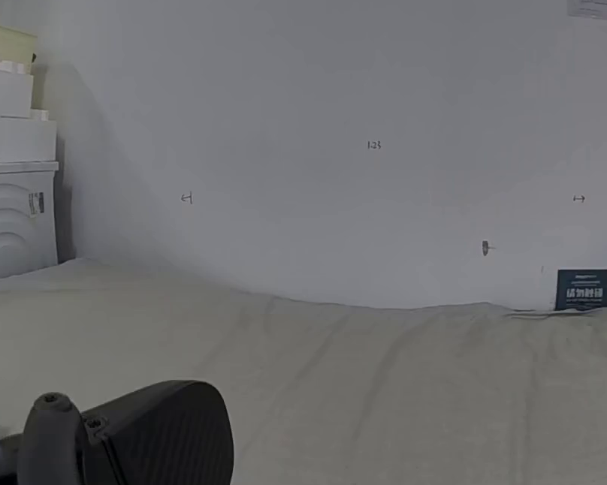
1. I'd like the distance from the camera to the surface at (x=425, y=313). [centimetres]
113.3 cm
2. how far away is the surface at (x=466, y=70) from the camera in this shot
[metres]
1.070 m
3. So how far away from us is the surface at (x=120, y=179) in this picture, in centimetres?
156.9 cm
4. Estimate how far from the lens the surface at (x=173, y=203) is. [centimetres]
148.6 cm
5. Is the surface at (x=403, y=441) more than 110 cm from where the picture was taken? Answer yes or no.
no
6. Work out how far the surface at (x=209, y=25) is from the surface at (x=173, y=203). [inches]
23.7 in
